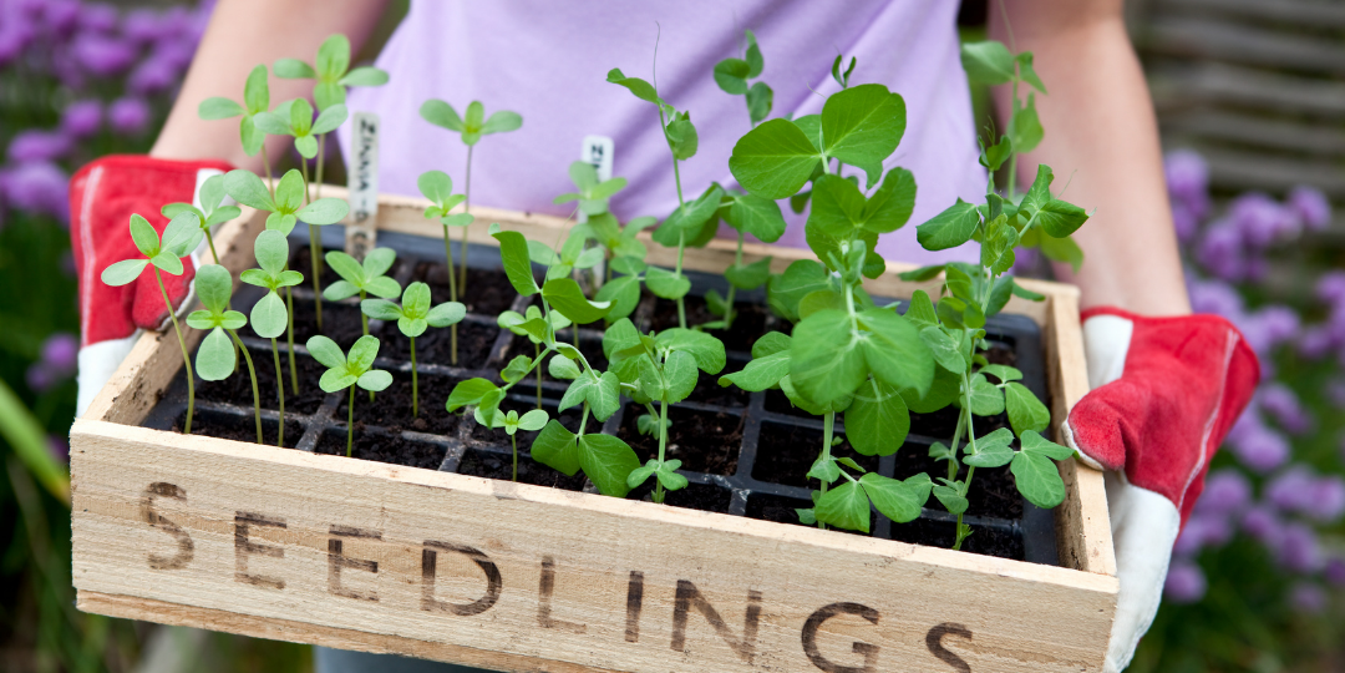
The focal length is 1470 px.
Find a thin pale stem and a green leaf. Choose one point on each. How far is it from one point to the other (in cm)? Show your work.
Thin pale stem: at (183, 354), depth ~ 56.3 cm
Green leaf: at (773, 158), depth ~ 51.8 cm
Difference across the image ~ 23.3 cm
Depth difference = 56.3 - 51.8 = 4.5 cm
Distance = sqrt(difference across the image**2 + depth difference**2) = sqrt(23.3**2 + 4.5**2) = 23.7 cm
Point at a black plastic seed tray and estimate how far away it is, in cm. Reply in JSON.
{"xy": [716, 470], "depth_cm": 55.3}
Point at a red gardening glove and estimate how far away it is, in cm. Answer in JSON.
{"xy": [113, 244], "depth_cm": 59.8}
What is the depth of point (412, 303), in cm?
53.1
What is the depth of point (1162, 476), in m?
0.560
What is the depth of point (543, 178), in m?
0.674
